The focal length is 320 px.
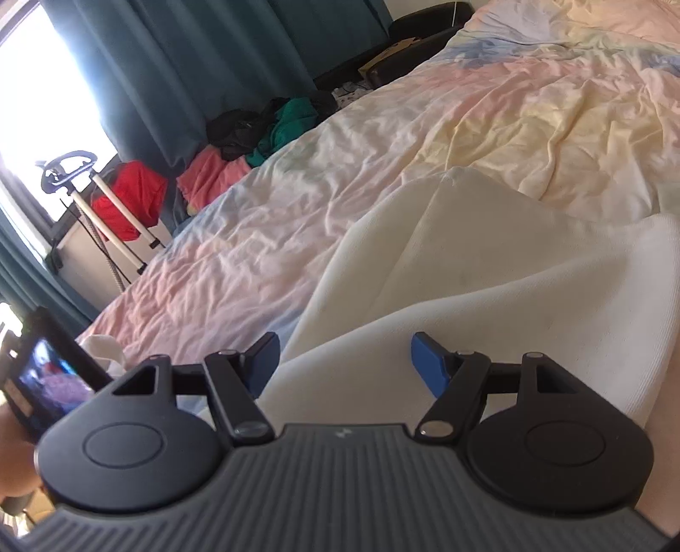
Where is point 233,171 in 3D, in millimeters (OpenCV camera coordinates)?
(-444, -373, 1154)

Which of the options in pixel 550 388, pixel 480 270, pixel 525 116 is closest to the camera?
pixel 550 388

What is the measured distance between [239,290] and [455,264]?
0.252 metres

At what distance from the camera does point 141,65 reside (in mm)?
1027

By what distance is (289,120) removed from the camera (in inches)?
41.91

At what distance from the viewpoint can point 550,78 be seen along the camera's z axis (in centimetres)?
37.9

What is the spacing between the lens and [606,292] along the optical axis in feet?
0.472

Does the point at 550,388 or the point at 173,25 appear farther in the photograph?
the point at 173,25

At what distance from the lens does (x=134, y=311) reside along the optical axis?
45.8 cm

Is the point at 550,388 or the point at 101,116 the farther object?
the point at 101,116

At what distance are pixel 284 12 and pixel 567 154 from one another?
5.356 feet

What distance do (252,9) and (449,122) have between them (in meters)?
1.450

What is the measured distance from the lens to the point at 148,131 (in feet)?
3.850

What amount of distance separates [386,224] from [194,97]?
1.509 metres

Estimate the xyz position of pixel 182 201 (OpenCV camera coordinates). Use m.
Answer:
(-0.732, -0.287, 1.257)

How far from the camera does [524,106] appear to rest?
0.359 metres

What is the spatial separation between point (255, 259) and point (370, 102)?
1.394 ft

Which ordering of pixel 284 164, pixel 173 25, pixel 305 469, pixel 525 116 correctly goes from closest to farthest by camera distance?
pixel 305 469 → pixel 525 116 → pixel 284 164 → pixel 173 25

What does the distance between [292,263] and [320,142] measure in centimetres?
30.4

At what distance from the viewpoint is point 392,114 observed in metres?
0.508

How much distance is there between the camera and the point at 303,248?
346mm

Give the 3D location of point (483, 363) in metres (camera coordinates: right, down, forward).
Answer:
(0.042, 0.030, 0.088)
